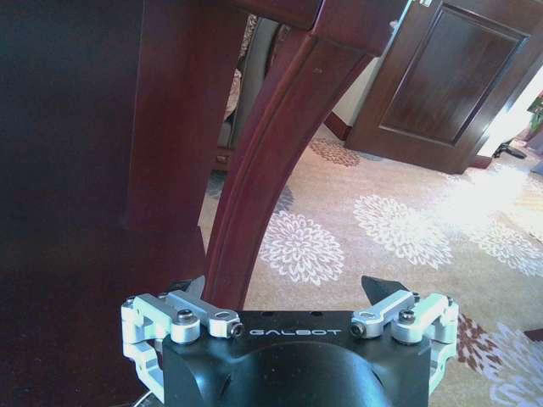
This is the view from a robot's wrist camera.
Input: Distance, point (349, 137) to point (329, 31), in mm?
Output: 1690 mm
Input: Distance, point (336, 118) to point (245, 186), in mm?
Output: 1766 mm
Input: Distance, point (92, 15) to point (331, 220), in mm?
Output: 959 mm
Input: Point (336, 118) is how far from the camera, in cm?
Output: 202.5 cm
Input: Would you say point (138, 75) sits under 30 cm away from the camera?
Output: no
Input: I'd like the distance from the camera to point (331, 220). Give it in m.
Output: 1.257 m
